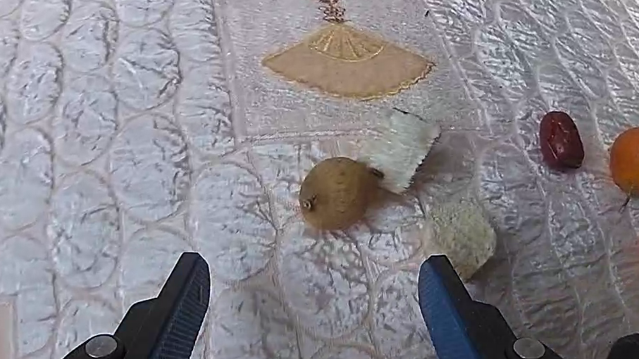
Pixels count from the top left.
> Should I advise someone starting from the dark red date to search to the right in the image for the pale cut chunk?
no
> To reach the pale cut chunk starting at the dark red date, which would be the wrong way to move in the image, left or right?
right
